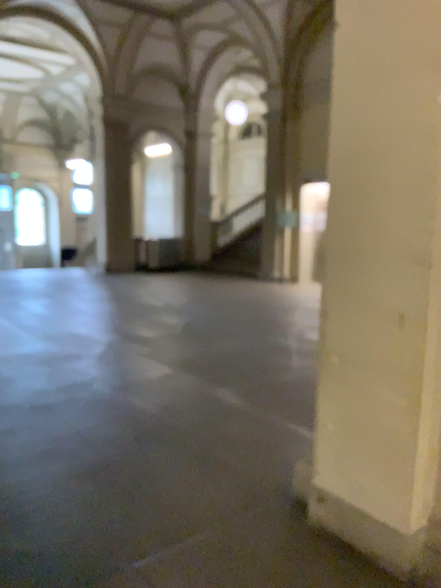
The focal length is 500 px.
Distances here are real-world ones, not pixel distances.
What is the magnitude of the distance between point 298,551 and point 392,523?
474 millimetres

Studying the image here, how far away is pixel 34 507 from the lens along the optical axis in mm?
2697

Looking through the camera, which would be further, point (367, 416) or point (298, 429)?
point (298, 429)

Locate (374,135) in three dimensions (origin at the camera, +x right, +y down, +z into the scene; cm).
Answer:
(66, -68, 217)

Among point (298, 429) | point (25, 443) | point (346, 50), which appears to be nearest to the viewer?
point (346, 50)

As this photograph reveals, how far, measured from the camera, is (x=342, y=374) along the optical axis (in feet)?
7.91

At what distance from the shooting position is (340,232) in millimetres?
2352

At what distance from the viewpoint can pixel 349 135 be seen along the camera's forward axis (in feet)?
7.45

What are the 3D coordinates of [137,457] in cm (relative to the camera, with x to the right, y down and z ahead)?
(-55, 109, 329)

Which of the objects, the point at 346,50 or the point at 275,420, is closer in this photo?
the point at 346,50

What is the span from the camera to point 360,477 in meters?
2.37

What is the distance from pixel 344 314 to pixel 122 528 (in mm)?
1549

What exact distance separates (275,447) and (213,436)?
1.51 ft

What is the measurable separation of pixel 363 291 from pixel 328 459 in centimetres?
88

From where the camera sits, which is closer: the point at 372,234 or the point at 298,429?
the point at 372,234

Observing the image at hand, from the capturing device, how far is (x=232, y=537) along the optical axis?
2.48m

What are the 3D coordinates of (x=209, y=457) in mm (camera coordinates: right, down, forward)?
(-82, 1095, 3320)

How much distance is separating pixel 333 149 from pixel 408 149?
0.40 metres

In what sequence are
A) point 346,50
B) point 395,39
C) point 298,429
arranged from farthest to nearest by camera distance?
point 298,429 > point 346,50 > point 395,39

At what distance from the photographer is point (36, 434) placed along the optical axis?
360 cm

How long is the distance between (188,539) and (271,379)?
2552 millimetres

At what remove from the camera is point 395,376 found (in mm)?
2182

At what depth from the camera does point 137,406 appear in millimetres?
4164
